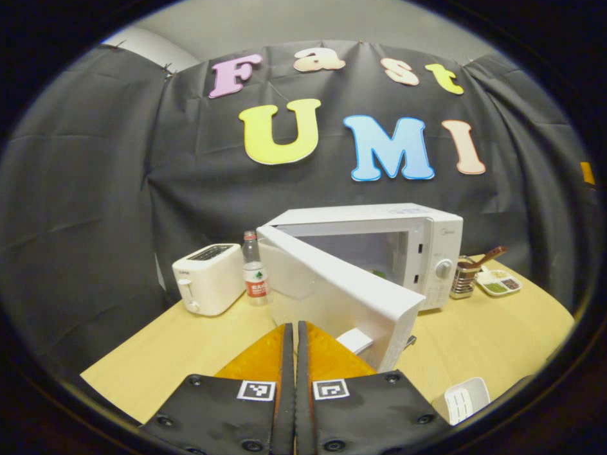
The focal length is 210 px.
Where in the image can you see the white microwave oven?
(397,250)

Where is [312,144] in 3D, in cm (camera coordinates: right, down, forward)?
(3.7, -37.1, 74.7)

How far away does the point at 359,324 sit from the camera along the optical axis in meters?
0.130

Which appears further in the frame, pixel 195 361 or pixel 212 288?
pixel 212 288

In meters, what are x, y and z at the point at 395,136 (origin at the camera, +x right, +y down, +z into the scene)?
(0.380, -0.423, 0.710)

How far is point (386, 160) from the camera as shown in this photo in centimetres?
73.2

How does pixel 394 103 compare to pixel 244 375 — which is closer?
pixel 244 375

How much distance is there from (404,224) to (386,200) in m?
0.409

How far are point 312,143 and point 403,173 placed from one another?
1.273 ft

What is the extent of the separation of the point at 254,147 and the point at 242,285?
603 mm

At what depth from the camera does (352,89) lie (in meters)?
0.702

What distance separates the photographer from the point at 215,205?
0.804 m

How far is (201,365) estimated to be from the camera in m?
0.294

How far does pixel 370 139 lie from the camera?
0.724m

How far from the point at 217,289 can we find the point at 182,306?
0.632 feet

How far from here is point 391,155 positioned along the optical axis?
2.380ft

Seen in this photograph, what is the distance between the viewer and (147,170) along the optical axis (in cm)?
75.7

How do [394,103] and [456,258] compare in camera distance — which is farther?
[394,103]
